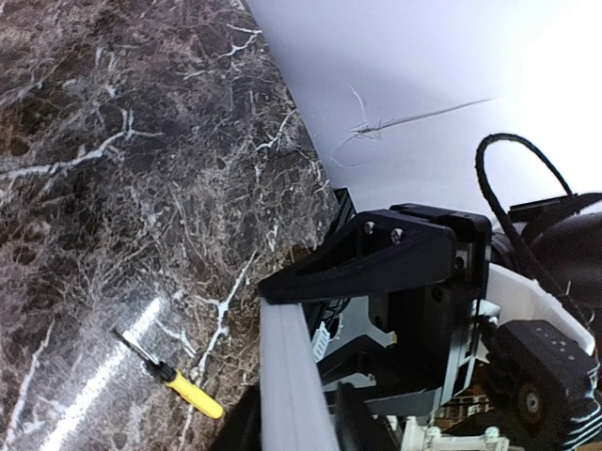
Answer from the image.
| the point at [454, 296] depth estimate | 13.1 cm |
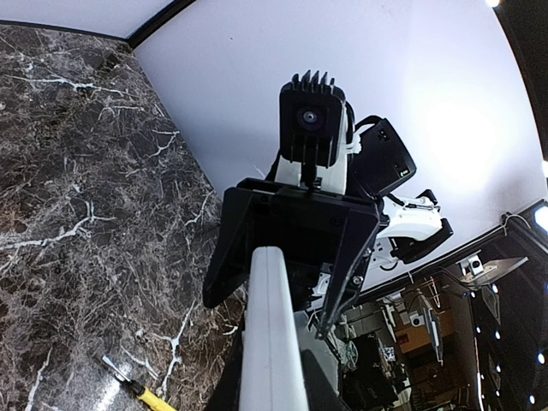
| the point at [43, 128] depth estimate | 32.6 cm |
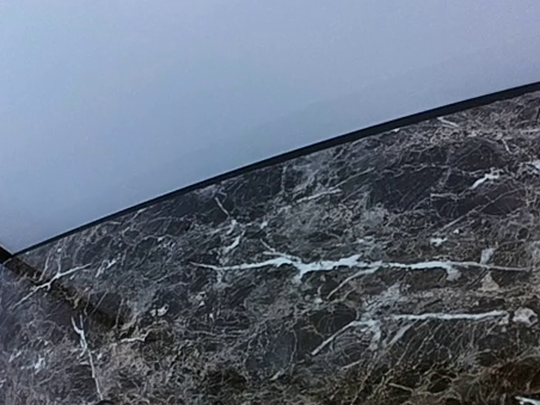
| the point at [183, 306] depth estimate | 40.9 cm |
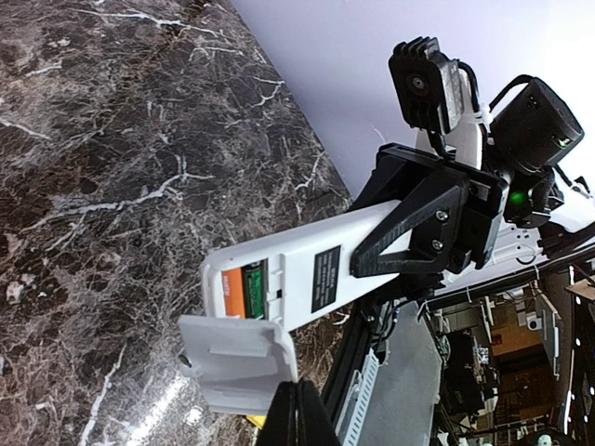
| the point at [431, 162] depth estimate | 19.2 cm |
